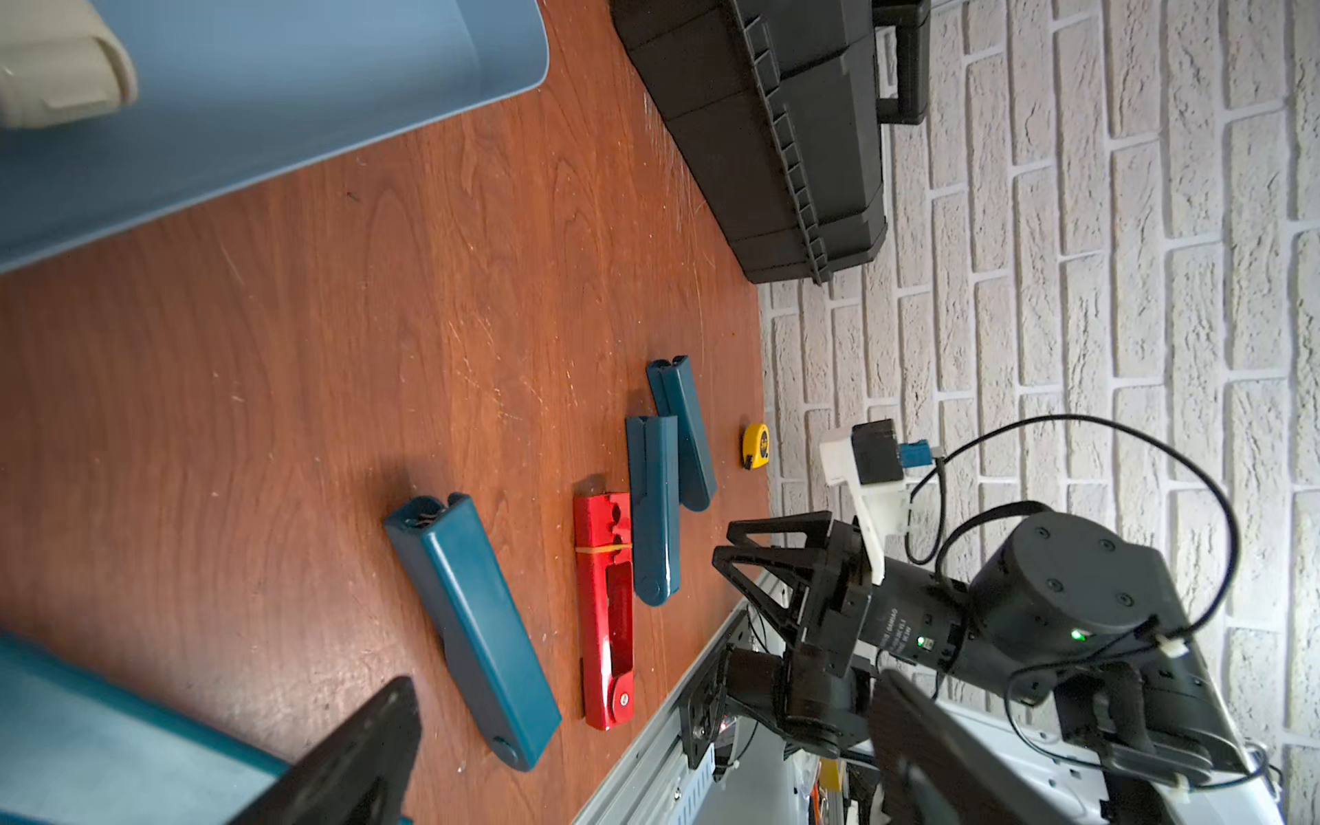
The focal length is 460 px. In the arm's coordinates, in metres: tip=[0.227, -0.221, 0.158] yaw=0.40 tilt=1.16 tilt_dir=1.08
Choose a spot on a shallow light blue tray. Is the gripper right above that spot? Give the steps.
Shallow light blue tray: at (272, 84)
Going straight down, the gripper lands at: (289, 603)
Error right in the picture ≈ -0.025 m
Error up in the picture ≈ 0.177 m
Picture right, in the arm's axes = (cos(yaw), sin(yaw)) = (cos(0.40), sin(0.40)) = (0.921, 0.389)
Picture up, in the arm's axes = (-sin(yaw), cos(yaw)) = (-0.389, 0.921)
Move = error right · picture right + error up · picture up = -0.025 · (0.921, 0.389) + 0.177 · (-0.389, 0.921) = (-0.092, 0.153) m
Goal = tip + move = (0.227, -0.221) + (-0.092, 0.153) = (0.135, -0.068) m
Distance to move = √((-0.092)² + 0.153²) = 0.179 m
Lined up (within 0.02 m)? 0.179 ≥ 0.02, so no
